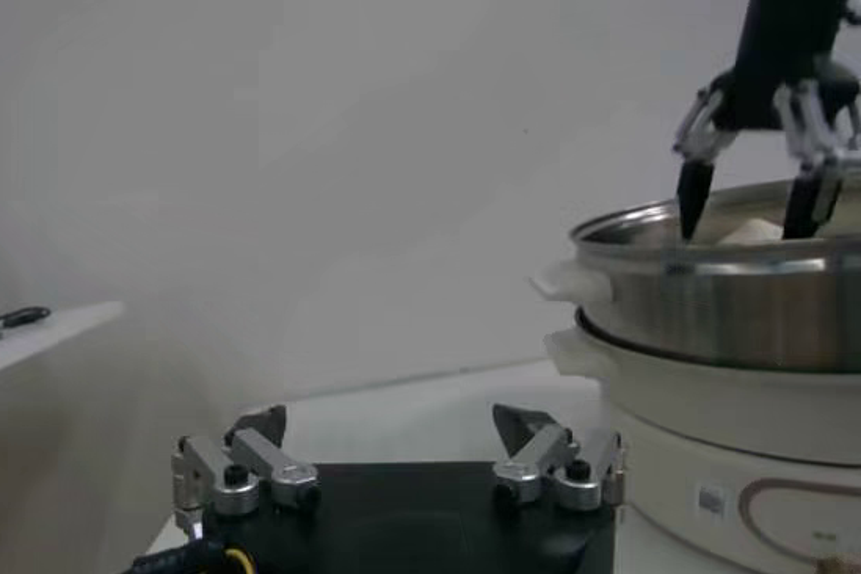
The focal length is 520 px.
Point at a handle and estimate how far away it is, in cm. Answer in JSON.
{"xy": [566, 283], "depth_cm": 38.2}
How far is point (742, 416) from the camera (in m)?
0.303
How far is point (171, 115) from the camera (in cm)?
72.0
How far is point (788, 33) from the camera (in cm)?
31.9
